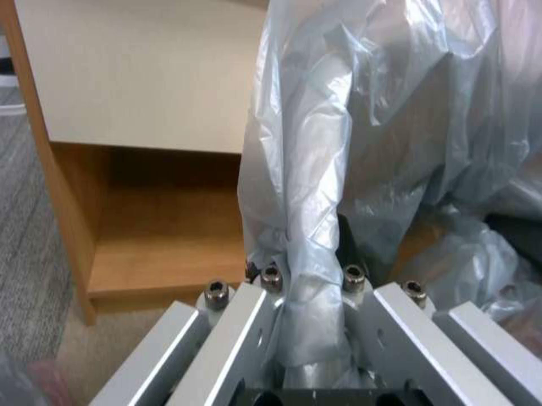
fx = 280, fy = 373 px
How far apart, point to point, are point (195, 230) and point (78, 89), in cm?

It's about 30.3 cm.

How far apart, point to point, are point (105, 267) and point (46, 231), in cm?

It's about 20.0 cm.

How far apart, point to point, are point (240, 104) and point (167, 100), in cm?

It's about 7.8 cm.

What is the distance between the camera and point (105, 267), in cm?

Somewhere near 44.8 cm.

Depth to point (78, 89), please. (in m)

Looks like 0.265 m.

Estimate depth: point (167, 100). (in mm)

It's about 292 mm away.

